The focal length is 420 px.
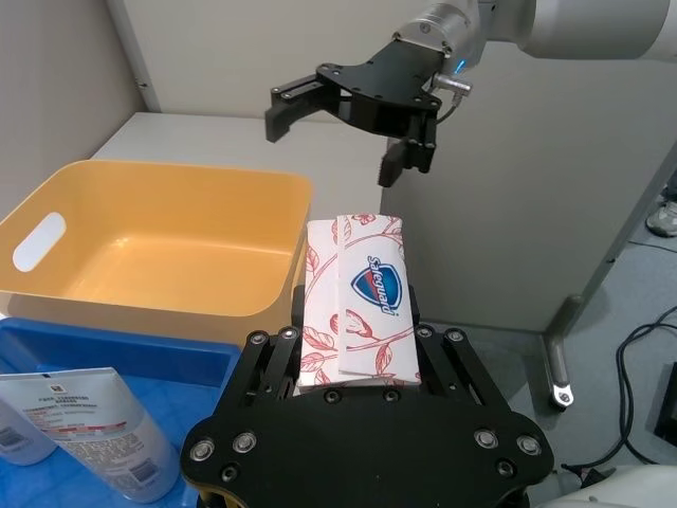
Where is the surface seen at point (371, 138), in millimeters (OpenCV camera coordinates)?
(60, -206, 738)

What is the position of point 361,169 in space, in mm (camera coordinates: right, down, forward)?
(37, -136, 670)

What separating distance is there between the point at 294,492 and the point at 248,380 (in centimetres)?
4.5

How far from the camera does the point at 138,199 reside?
489mm

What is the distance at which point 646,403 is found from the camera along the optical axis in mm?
1078

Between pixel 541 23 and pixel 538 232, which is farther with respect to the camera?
pixel 538 232

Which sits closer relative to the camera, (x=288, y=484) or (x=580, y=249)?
(x=288, y=484)

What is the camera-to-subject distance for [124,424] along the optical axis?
0.831ft

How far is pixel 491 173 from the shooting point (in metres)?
0.800

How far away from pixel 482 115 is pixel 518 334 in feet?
2.437

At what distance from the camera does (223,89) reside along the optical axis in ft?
2.421

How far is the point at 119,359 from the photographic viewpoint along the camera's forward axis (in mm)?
382

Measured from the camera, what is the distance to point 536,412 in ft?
3.459

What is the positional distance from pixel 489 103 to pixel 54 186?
2.113 ft

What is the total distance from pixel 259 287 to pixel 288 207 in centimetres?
9.7

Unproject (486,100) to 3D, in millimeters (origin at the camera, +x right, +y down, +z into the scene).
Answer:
(250, -261, 699)

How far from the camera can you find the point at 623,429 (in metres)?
1.021

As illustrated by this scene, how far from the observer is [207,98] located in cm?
75.5

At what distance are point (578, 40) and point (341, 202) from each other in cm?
34.3

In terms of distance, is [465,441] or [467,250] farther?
[467,250]

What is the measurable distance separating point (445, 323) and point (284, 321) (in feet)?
2.896

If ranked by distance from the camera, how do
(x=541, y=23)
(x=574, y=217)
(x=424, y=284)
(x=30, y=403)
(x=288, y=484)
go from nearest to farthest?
(x=288, y=484) < (x=30, y=403) < (x=541, y=23) < (x=574, y=217) < (x=424, y=284)

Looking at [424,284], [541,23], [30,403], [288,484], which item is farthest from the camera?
[424,284]
